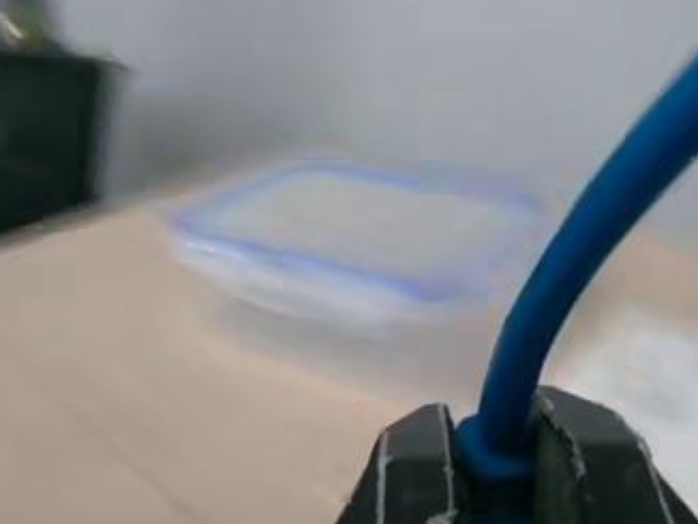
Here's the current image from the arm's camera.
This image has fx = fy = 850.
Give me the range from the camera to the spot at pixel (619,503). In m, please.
0.067 m

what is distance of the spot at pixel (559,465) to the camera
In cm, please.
7.6 cm

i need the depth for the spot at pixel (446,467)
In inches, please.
3.0 in

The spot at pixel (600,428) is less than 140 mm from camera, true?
yes

